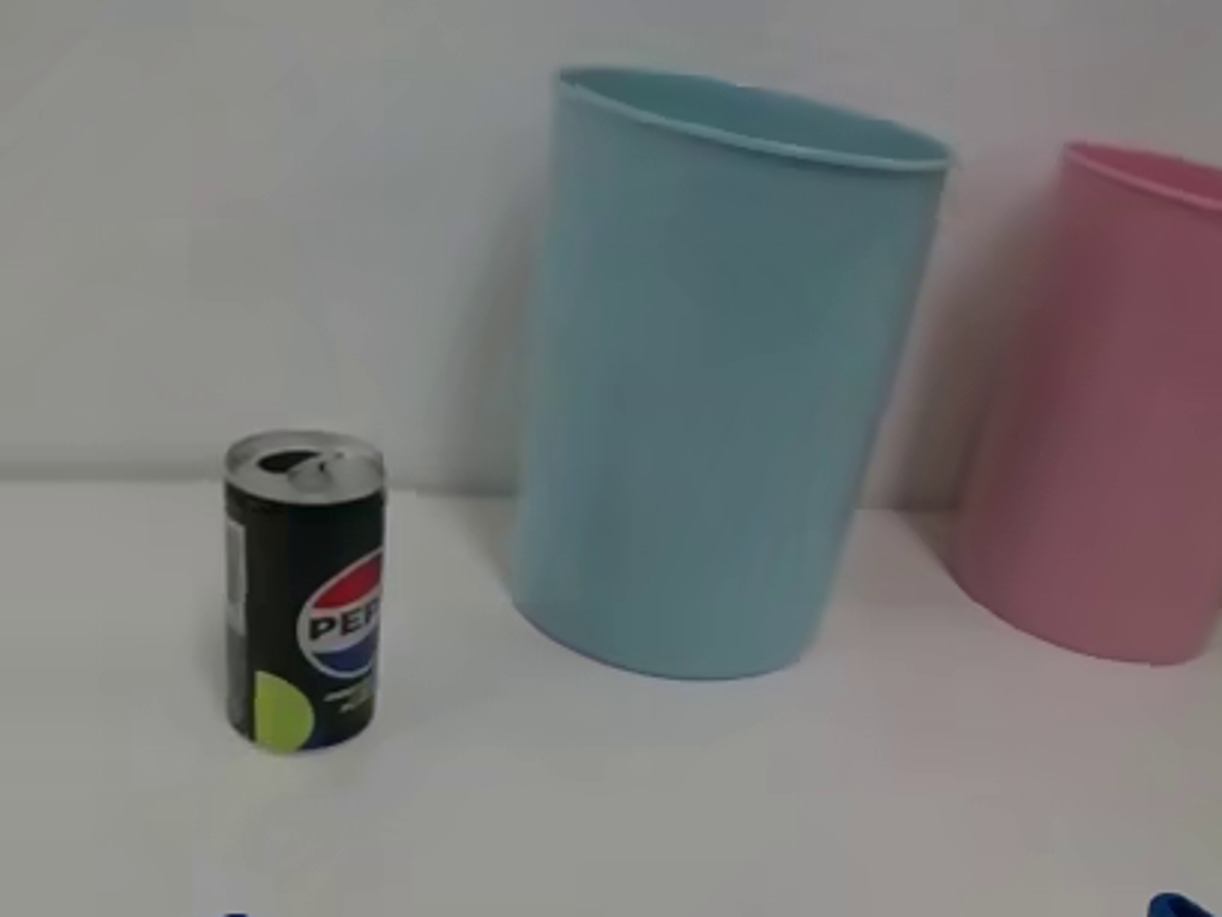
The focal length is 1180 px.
Figure out the length of the light blue bin at (720, 373). -> Around 268 mm.
Which is nearest the camera out of the small dark aluminum can and the pink bin at (1169, 406)? -> The small dark aluminum can.
the small dark aluminum can how wide -> Around 50 mm.
What's the minimum gripper opening that fits around the light blue bin at (720, 373)? -> Around 148 mm.
Quick question, how long is the small dark aluminum can? -> Around 112 mm.
What's the z-distance of the light blue bin at (720, 373) from the camera? -> Around 437 mm.
